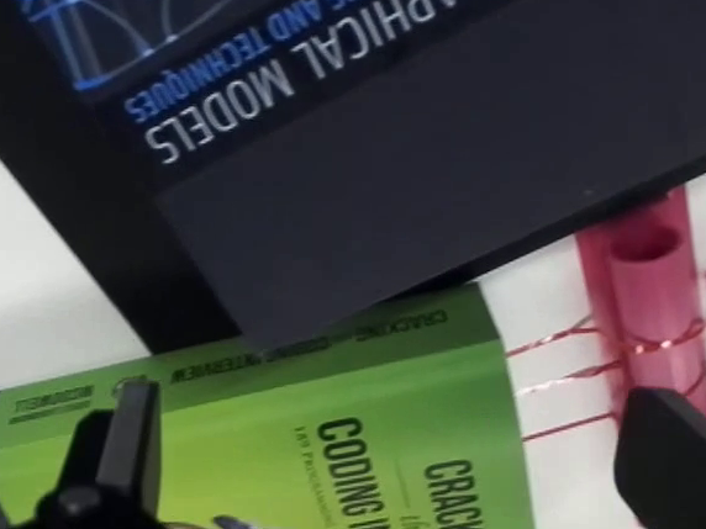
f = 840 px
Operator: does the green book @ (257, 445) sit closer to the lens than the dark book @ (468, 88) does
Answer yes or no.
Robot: no
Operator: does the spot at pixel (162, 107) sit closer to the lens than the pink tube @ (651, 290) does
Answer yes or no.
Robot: yes
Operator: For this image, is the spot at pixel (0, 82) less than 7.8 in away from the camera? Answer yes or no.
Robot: no
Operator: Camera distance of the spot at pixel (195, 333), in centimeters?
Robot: The spot at pixel (195, 333) sits about 36.7 cm away.
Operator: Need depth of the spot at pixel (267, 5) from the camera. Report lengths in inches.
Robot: Around 8.5 in.
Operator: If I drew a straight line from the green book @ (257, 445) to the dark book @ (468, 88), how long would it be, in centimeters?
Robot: approx 17.7 cm
